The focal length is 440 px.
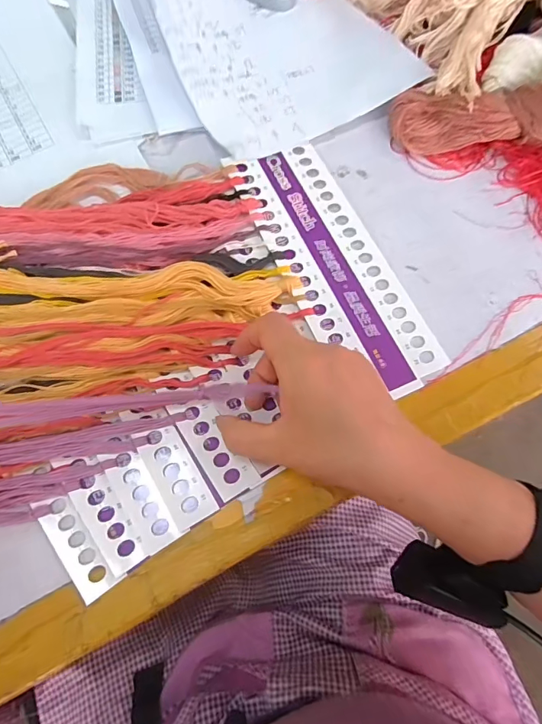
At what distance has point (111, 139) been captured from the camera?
397mm

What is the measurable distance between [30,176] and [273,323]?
27.9 cm

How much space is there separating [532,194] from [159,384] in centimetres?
35.0

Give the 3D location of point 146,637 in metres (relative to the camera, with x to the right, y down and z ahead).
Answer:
(-0.129, 0.282, 0.425)

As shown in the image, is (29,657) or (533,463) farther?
(533,463)

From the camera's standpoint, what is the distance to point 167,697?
1.222 feet

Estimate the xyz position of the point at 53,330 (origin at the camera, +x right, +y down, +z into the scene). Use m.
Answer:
(-0.158, -0.022, 0.303)

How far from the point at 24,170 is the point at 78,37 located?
0.517 feet

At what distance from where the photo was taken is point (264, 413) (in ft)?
1.048

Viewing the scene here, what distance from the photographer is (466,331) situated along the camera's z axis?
1.160 ft

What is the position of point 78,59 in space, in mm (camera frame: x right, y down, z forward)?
(-190, -294, 424)

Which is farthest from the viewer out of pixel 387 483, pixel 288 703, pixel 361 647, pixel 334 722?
pixel 361 647

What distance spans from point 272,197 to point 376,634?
1.300 ft

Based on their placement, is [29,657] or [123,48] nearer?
[29,657]

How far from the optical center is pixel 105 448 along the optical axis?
30.1cm

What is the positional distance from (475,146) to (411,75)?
0.288ft

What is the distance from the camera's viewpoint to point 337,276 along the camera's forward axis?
358 millimetres

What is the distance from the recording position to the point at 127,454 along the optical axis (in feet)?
0.991

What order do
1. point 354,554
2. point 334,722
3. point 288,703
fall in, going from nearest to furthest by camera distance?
point 334,722 < point 288,703 < point 354,554

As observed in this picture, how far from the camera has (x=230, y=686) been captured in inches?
13.90

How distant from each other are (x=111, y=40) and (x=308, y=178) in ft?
0.830

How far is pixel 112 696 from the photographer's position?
0.385 m

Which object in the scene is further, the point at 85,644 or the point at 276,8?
the point at 276,8
